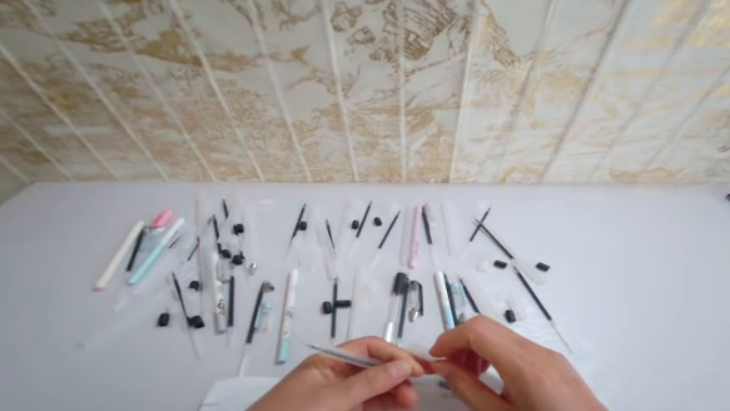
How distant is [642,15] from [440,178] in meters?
0.301

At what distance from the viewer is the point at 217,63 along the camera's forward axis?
0.417m

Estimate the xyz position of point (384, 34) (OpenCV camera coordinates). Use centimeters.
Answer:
(2.1, -20.9, 37.4)

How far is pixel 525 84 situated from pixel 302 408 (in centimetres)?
42.5

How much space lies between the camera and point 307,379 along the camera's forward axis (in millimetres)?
258

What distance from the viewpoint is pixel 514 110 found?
0.432 m

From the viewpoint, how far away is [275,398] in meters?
0.247

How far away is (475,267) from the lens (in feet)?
1.336

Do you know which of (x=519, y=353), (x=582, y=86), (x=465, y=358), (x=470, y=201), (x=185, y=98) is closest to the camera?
(x=519, y=353)

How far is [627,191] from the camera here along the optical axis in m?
0.530

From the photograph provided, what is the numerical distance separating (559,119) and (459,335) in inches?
13.87

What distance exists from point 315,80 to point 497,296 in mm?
346

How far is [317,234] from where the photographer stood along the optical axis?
463mm

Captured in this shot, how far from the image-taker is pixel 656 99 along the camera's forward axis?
41.7 cm

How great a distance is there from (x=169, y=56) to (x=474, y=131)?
0.337 metres

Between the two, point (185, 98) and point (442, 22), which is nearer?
point (442, 22)

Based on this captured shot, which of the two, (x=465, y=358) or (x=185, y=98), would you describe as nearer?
(x=465, y=358)

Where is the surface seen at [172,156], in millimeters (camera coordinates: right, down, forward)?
(-248, -83, 540)

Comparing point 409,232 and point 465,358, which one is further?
point 409,232

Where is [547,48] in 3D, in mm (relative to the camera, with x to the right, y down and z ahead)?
(176, -198, 373)

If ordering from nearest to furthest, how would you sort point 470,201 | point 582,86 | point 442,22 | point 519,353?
point 519,353
point 442,22
point 582,86
point 470,201

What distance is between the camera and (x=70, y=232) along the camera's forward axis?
0.490m

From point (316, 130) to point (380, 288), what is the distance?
0.258 metres
